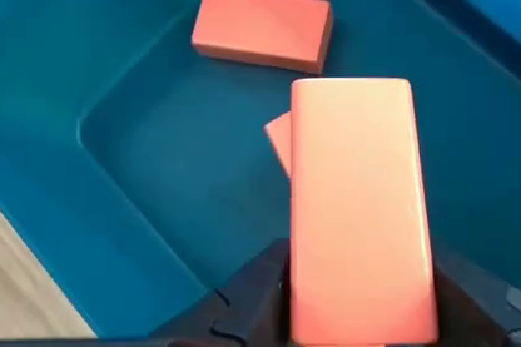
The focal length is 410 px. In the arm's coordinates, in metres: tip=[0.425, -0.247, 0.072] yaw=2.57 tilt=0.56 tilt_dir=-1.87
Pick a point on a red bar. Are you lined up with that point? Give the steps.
Red bar: pixel (357, 209)
Going straight down, the gripper lands at: (354, 253)
Error right in the picture ~ 0.003 m
Error up in the picture ~ 0.009 m
Picture right, in the arm's axes = (cos(yaw), sin(yaw)) = (cos(2.57), sin(2.57)) = (-0.841, 0.541)
Picture up, in the arm's axes = (-sin(yaw), cos(yaw)) = (-0.541, -0.841)
Move = error right * picture right + error up * picture up = 0.003 * (-0.841, 0.541) + 0.009 * (-0.541, -0.841) = (-0.007, -0.006) m
Target = tip + move = (0.425, -0.247) + (-0.007, -0.006) = (0.418, -0.253) m
Distance to move = sqrt((-0.007)**2 + (-0.006)**2) = 0.009 m
Lined up (within 0.02 m)? 0.009 < 0.02, so yes
